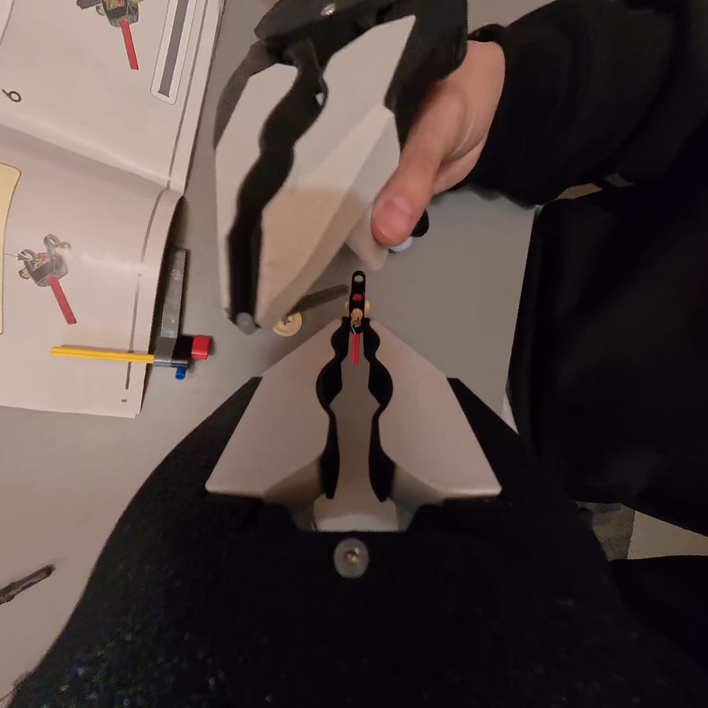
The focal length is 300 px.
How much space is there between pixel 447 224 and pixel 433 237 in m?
0.017

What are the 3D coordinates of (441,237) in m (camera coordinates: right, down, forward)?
(0.070, -0.093, 0.237)

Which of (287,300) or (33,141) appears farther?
(33,141)

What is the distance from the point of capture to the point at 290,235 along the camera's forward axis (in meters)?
0.074

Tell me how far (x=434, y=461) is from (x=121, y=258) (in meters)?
0.162

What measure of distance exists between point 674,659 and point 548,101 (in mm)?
363

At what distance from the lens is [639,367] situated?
24.5 cm

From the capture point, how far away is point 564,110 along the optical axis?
0.188 meters

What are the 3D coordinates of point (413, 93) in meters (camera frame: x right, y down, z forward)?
(0.016, -0.071, 0.081)

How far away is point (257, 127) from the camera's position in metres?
0.093

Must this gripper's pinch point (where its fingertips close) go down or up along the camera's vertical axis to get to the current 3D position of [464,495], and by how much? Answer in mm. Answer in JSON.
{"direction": "down", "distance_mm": 45}

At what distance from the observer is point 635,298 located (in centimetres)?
24.5

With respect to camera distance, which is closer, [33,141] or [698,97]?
[33,141]

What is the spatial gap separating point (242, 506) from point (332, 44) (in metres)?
0.151

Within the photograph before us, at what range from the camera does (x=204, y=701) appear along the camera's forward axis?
0.120 ft

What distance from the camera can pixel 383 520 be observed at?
24.1 centimetres

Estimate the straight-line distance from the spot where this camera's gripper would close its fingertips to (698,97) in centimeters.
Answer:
29.1

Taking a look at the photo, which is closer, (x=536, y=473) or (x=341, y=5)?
(x=536, y=473)

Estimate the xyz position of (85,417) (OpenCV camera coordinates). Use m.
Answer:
(-0.142, 0.034, 0.157)

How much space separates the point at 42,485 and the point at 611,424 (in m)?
0.410

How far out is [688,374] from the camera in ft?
0.732

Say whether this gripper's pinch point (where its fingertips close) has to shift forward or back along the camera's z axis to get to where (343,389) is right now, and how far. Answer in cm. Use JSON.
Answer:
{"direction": "forward", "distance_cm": 6.3}

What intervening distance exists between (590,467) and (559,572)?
328 mm

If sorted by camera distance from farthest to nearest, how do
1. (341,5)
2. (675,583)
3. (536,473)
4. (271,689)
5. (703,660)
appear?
1. (675,583)
2. (703,660)
3. (341,5)
4. (536,473)
5. (271,689)

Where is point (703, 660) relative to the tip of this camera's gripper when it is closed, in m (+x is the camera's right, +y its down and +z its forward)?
(0.221, 0.208, 0.035)

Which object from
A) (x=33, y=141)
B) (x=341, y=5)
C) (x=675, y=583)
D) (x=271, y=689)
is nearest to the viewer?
(x=271, y=689)

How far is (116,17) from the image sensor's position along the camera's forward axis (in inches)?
5.71
